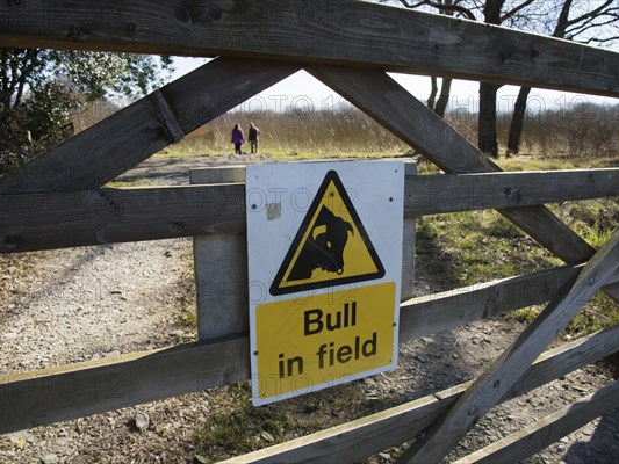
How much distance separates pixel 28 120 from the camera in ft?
33.5

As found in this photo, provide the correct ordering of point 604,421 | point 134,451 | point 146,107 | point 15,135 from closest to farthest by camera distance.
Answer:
point 146,107, point 134,451, point 604,421, point 15,135

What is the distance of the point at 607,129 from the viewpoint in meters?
16.5

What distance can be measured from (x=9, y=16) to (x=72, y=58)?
38.2ft

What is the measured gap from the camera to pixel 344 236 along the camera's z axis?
1.61 metres

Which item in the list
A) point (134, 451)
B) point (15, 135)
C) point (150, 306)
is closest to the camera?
point (134, 451)

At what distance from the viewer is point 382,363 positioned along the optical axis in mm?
1823

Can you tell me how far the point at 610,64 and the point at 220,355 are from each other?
6.90 feet

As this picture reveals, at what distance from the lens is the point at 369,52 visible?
1501 mm

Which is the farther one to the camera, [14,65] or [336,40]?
[14,65]

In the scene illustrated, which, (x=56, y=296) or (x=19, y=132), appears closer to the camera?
(x=56, y=296)

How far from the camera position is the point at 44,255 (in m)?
6.27

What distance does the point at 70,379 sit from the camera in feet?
4.31

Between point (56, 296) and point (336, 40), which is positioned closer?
point (336, 40)

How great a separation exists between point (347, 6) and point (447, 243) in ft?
17.2

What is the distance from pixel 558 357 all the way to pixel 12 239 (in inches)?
95.6

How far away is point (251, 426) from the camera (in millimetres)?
2818

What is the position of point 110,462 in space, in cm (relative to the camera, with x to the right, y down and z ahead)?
(-111, 129, 259)

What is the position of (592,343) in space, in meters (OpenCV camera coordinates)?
(1.55, 0.61, 2.51)

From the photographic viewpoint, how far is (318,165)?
1.51 meters

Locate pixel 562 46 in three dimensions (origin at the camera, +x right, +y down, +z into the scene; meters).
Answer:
(1.06, -0.77, 1.92)

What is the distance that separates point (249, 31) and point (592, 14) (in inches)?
657

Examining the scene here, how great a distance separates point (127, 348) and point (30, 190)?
9.56ft
